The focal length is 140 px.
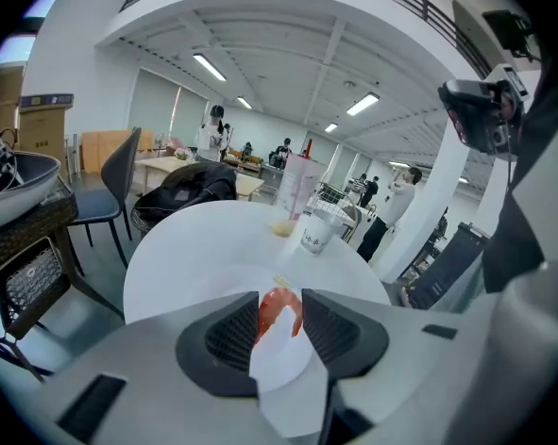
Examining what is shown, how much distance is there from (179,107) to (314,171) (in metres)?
5.328

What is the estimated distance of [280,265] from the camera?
0.813ft

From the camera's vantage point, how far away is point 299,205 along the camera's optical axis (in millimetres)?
293

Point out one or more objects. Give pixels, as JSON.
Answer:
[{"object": "curled orange-red shrimp", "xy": [270, 306]}]

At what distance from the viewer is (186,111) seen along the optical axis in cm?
331.9

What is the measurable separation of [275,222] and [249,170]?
520.4 centimetres

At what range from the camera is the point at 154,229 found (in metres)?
0.206

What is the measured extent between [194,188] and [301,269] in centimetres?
77.2

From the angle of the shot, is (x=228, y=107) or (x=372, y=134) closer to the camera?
(x=372, y=134)

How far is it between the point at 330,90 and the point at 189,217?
3600mm

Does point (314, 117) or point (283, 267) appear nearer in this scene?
point (283, 267)

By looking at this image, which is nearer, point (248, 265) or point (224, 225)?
point (248, 265)

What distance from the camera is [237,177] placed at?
1548mm

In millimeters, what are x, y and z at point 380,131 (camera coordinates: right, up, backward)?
(2567, 2268, -2718)

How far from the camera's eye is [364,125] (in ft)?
10.295

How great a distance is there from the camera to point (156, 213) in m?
0.568

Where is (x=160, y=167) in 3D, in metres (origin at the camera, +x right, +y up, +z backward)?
(-1.179, 0.545, -1.113)

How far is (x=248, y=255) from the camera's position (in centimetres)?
24.5
